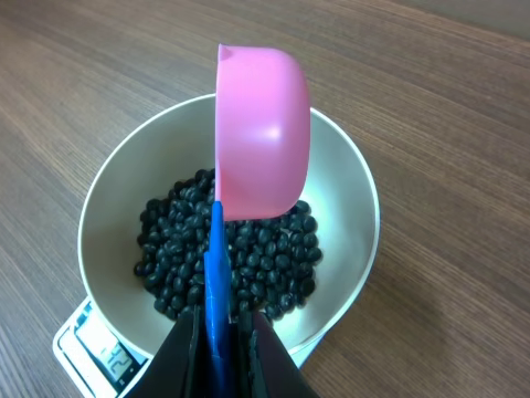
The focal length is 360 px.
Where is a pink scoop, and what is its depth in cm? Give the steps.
Pixel: (262, 84)
Endpoints: (262, 48), (262, 218)
Size in pixels = 218 - 48 = 170 px
Real size ≈ 6.7 cm
Distance from the camera = focal length × real size / size in pixels = 360 × 6.7 / 170 = 14.2 cm
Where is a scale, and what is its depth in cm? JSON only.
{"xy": [104, 366], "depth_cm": 25.5}
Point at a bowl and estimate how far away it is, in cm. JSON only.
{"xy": [166, 149], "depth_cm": 25.4}
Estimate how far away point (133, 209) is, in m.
0.250
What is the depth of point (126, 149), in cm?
23.7
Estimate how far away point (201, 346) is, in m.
0.081
